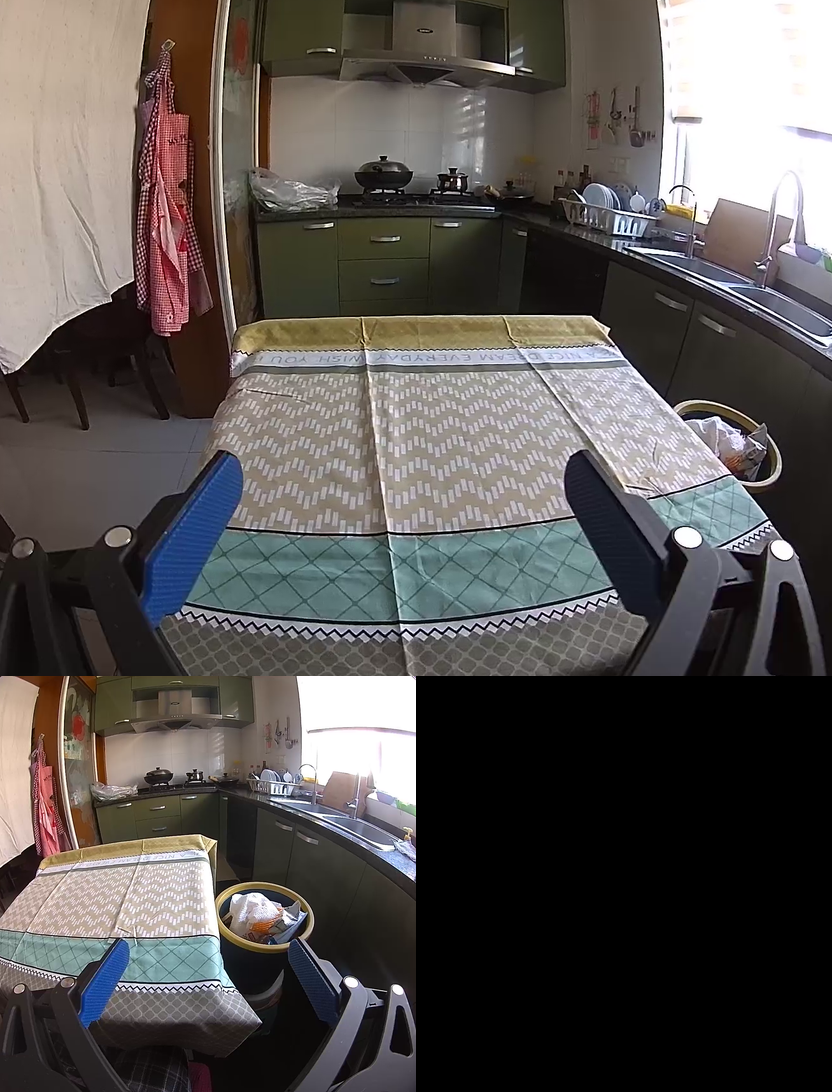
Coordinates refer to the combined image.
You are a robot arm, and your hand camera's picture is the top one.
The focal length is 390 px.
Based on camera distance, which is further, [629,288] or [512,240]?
[512,240]

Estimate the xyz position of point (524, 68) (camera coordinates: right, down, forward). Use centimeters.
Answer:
(63.7, -154.4, 180.3)

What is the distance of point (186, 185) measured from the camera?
3.652ft

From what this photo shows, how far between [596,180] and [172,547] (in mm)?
2279

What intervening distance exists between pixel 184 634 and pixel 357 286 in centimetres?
187.2

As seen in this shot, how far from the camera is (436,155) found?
2264 mm

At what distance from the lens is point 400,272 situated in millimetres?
2003

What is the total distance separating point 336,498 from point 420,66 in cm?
215.8

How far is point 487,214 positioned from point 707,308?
1.337 meters

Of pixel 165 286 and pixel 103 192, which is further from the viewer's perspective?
pixel 165 286

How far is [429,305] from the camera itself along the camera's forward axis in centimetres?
211.7

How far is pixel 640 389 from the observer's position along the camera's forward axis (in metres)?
0.512

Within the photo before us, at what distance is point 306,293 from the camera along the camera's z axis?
193.9cm

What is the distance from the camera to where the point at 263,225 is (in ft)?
5.728

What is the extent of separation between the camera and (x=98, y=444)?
122.8cm

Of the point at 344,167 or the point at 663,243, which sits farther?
the point at 344,167

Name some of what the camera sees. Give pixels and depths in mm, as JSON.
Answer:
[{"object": "tabletop", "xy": [438, 412], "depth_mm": 460}]

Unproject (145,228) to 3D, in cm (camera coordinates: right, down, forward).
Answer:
(-89.8, -37.4, 104.5)
